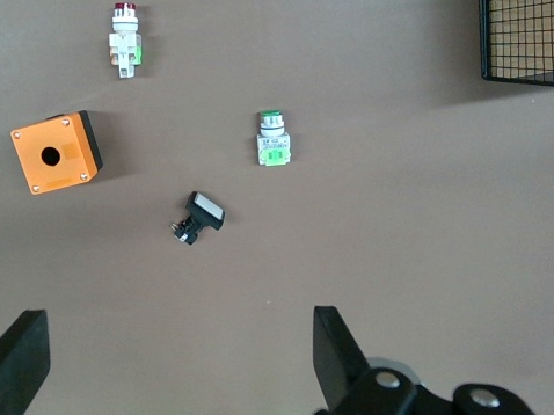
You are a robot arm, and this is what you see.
- the green-capped switch at 272,138 left or right of hand: right
- the red button at 124,39 distance to camera: 50.3cm
- sideways and up-down fingertip shift to the red button at 124,39: left 8.9cm, then up 15.4cm
- fingertip approach offset of the green-capped switch at 272,138: 37.5cm
